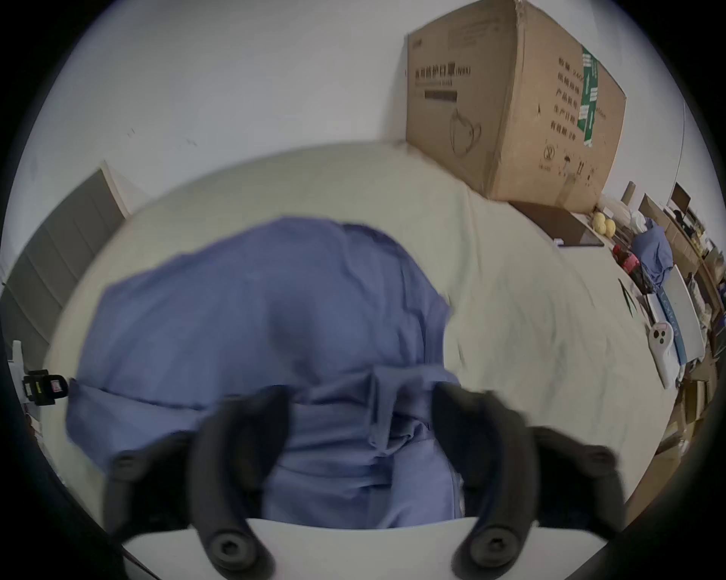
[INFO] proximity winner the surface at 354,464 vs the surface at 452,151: surface at 354,464
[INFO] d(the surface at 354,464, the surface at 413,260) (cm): 21.5
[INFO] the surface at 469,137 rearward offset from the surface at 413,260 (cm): 14.5
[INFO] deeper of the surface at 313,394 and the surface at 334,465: surface at 313,394
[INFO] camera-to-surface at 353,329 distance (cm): 19.5
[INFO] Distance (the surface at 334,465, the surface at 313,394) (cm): 6.8
